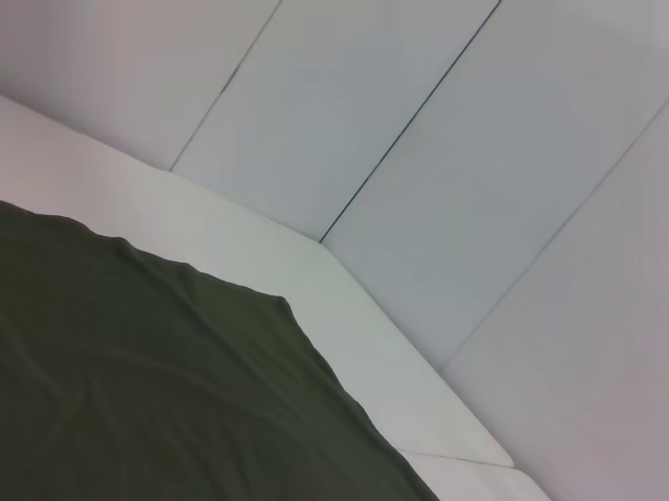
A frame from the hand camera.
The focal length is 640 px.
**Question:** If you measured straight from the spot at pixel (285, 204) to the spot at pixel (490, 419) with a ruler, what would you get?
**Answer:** The direct distance between the spot at pixel (285, 204) and the spot at pixel (490, 419) works out to 50.7 centimetres.

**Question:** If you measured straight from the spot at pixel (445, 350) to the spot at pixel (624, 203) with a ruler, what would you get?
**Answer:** The direct distance between the spot at pixel (445, 350) and the spot at pixel (624, 203) works out to 35.0 centimetres.

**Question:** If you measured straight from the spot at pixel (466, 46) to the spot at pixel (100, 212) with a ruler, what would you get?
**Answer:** The direct distance between the spot at pixel (466, 46) and the spot at pixel (100, 212) works out to 74.0 centimetres.

